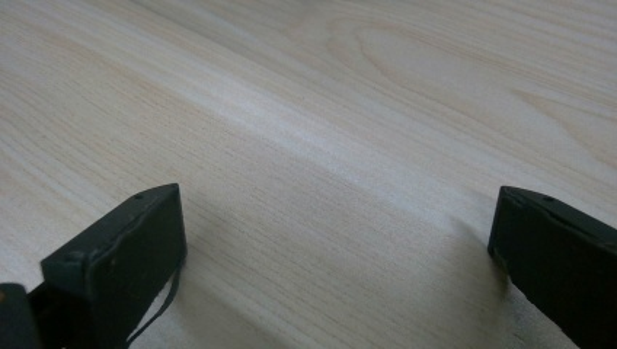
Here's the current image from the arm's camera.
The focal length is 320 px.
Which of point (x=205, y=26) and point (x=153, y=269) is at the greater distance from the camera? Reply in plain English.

That's point (x=205, y=26).

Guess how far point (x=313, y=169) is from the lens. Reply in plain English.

I'd say 0.112 m.

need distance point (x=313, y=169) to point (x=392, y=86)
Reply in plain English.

Around 0.050 m, point to point.

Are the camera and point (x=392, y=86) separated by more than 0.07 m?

yes

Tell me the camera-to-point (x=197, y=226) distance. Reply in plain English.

It's about 0.103 m away.

